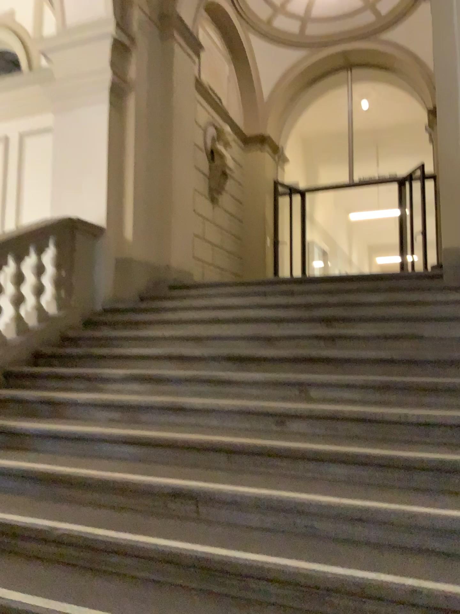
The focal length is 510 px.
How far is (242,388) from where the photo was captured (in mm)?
3254

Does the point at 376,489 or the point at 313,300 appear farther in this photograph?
the point at 313,300

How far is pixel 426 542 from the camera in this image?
6.18 feet

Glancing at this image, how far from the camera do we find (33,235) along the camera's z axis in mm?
4418

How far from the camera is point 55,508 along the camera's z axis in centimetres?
233

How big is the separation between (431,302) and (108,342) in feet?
8.44

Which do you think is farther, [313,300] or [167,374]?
[313,300]

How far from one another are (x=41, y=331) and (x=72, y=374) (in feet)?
3.05

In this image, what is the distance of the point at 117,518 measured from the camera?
87.1 inches

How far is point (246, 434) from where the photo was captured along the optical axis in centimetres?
274

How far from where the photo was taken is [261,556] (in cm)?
185

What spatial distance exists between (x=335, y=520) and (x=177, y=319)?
2.76 m

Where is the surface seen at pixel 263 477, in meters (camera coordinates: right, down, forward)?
(0.15, 0.80, 2.38)

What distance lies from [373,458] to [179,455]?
971 millimetres

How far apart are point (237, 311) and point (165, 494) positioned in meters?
2.22

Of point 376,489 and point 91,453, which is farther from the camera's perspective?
point 91,453

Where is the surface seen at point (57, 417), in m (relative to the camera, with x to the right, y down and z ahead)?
(-1.07, 0.69, 3.16)

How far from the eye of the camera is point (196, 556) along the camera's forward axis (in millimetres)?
1908

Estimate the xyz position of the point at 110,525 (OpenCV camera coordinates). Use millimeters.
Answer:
(-506, 920, 2154)

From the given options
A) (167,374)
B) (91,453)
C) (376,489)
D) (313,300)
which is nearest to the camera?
(376,489)

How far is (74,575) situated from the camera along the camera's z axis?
2.00 m

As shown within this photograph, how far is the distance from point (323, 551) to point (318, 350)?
1778 millimetres

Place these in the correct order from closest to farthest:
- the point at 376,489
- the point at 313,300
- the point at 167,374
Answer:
the point at 376,489 → the point at 167,374 → the point at 313,300
